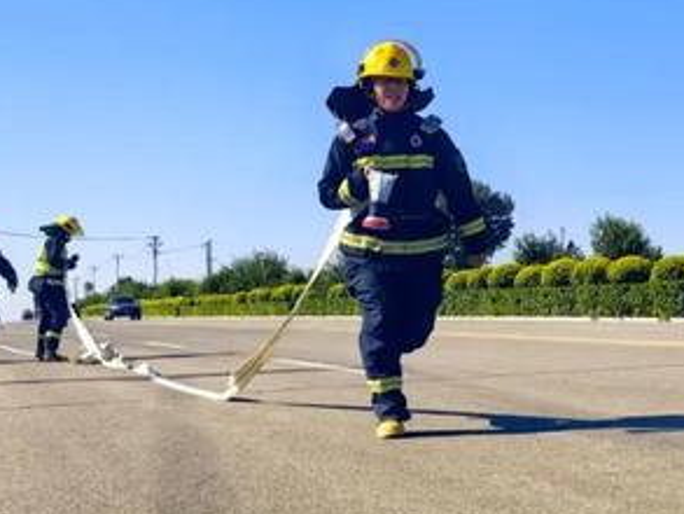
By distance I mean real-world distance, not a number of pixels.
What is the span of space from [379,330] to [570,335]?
1242 cm

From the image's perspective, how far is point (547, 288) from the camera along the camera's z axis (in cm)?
3980

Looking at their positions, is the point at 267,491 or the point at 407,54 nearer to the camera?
the point at 267,491

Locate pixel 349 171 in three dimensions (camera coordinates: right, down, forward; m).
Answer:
(0.05, -0.53, 7.21)

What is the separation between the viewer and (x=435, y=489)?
4.92 meters

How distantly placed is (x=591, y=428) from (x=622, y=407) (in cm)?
114

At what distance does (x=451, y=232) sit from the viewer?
738 centimetres

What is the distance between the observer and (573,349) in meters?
14.3

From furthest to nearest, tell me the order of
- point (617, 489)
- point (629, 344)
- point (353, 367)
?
point (629, 344)
point (353, 367)
point (617, 489)

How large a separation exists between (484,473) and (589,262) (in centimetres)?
3527

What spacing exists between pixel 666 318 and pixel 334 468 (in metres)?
27.1

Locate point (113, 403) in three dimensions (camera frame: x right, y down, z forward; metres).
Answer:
(-1.80, 1.14, 9.39)

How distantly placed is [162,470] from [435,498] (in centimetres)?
163

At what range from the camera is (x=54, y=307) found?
54.0 feet

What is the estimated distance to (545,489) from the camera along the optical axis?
4795 millimetres

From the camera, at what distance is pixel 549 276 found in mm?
42145

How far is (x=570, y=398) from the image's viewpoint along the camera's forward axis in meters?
8.34

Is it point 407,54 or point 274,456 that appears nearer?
point 274,456

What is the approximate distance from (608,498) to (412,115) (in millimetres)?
3280

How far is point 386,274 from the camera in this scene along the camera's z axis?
7014 millimetres

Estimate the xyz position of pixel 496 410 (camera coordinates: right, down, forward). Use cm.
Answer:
(103, 102, 785)

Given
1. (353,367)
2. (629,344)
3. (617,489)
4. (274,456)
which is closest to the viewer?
(617,489)
